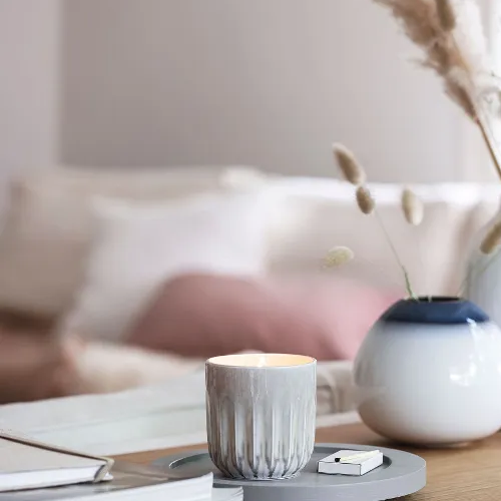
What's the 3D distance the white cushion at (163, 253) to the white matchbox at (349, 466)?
roughly 1.98 m
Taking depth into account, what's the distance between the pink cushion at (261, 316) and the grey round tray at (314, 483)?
roughly 1.52 m
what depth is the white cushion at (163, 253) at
roughly 3.33 m
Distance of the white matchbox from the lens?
roughly 1.40 m
